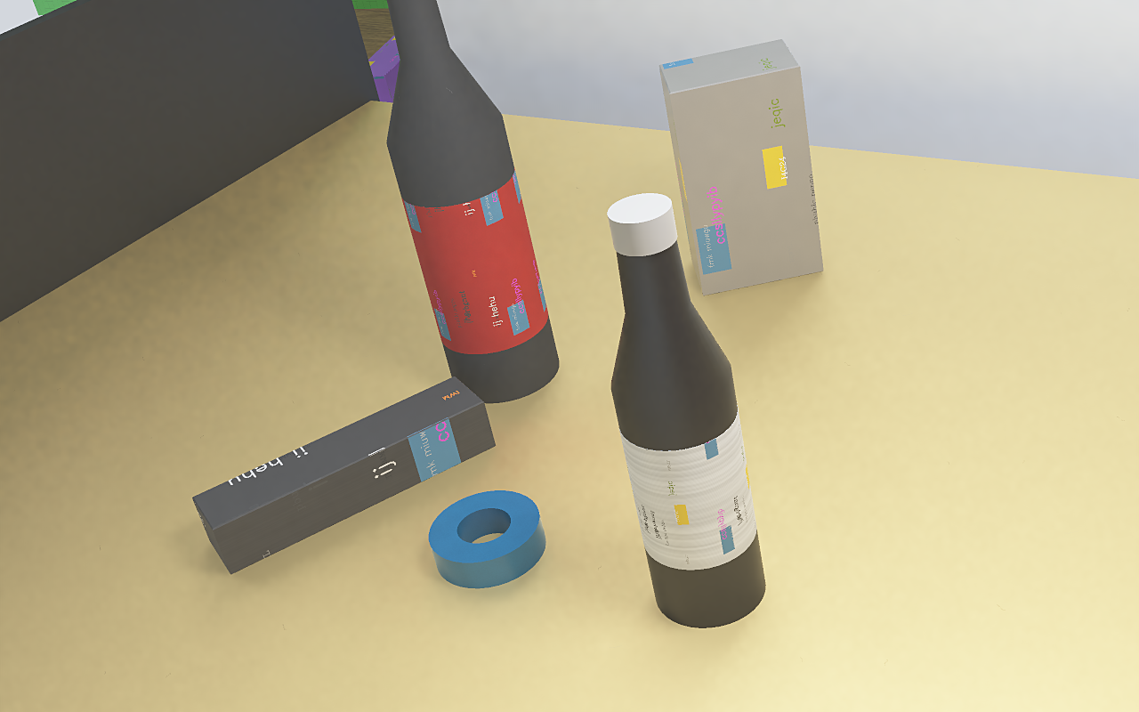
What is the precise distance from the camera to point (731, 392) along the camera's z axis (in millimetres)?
695

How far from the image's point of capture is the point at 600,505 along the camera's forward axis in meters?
0.856

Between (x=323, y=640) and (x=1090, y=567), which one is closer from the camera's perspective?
(x=1090, y=567)

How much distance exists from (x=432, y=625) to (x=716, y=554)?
17.3 centimetres

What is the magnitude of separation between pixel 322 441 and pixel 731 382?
320 millimetres

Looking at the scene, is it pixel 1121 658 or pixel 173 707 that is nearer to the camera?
pixel 1121 658

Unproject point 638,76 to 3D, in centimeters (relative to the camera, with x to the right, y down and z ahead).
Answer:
(7.0, -28.1, 144.4)

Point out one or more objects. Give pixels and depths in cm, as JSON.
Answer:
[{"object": "box", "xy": [343, 473], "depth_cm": 88.1}]

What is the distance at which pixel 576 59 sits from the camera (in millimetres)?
1482

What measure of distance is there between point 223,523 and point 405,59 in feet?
0.990

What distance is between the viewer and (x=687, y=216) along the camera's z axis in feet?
3.417

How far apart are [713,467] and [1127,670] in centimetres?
21.4

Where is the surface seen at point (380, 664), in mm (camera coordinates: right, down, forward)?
(-102, 167, 774)

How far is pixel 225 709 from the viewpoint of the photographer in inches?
30.20

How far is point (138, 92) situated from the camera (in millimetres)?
1314

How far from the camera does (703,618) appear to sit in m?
0.746

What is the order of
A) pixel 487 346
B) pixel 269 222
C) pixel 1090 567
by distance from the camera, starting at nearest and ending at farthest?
1. pixel 1090 567
2. pixel 487 346
3. pixel 269 222

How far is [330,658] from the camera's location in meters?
0.786
